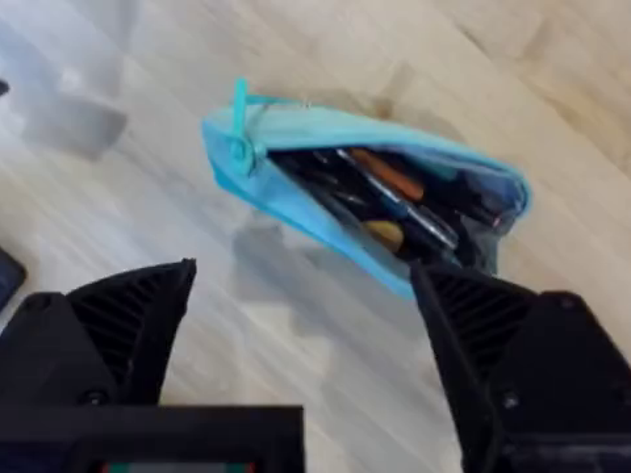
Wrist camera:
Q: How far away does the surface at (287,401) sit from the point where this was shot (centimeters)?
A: 41.8 cm.
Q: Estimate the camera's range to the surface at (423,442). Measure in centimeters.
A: 42.0 cm.
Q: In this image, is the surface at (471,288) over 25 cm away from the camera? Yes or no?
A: No.
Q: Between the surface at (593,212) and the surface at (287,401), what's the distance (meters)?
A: 0.295 m.
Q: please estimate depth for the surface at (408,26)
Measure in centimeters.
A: 37.0 cm.
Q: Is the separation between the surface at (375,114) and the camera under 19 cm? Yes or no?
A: No.
